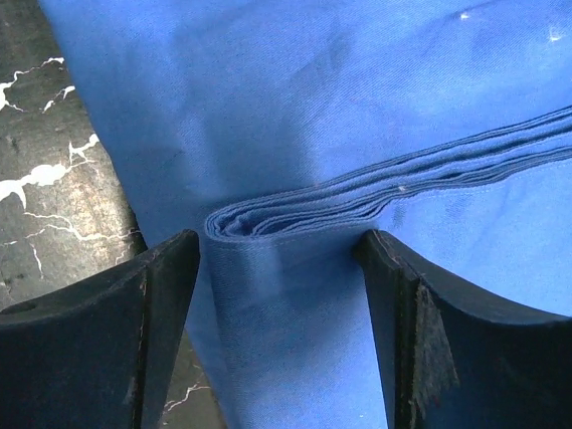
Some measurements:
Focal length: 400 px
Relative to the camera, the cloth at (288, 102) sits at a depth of 0.139 metres.
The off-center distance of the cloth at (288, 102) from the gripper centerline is 0.004 metres to the right.
